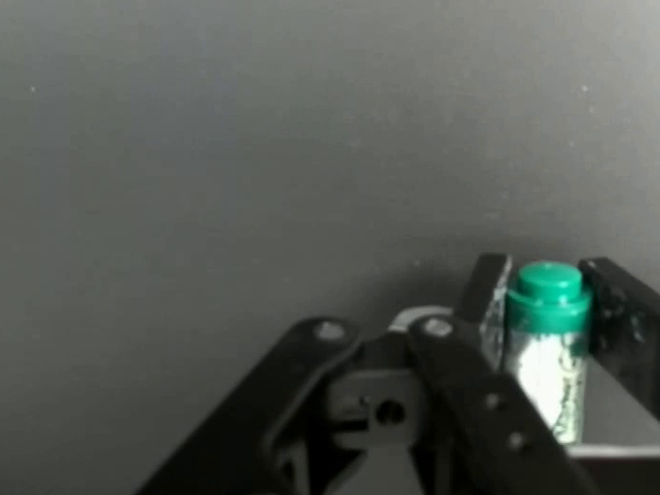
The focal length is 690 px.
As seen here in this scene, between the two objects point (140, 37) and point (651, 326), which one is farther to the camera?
point (140, 37)

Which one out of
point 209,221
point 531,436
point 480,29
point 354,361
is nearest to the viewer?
point 531,436

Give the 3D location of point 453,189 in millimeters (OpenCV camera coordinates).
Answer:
(31, -15, 174)

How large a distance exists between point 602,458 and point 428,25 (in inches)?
4.39

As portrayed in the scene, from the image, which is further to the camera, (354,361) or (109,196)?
(109,196)

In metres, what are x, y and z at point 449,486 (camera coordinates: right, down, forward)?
(0.018, 0.037, 0.106)

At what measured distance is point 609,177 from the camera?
6.61 inches

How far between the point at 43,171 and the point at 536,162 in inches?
4.90

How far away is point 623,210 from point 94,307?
0.14 m

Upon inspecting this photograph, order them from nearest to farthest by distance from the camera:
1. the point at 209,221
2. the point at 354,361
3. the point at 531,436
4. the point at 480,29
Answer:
the point at 531,436
the point at 354,361
the point at 480,29
the point at 209,221

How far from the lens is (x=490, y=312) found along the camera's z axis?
0.443 feet

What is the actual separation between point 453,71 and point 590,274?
0.194 ft

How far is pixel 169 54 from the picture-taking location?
174 mm

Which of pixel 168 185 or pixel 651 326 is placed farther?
pixel 168 185

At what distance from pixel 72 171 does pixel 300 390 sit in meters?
0.11

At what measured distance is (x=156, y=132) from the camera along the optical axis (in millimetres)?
180

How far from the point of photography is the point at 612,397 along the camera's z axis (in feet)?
0.44

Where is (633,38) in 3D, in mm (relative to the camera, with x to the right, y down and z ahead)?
(73, -51, 159)

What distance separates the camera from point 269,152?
178 millimetres

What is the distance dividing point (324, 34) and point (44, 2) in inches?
2.65

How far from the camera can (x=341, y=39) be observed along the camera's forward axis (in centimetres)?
16.8

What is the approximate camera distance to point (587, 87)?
16.3 cm

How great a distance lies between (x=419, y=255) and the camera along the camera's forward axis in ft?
0.59
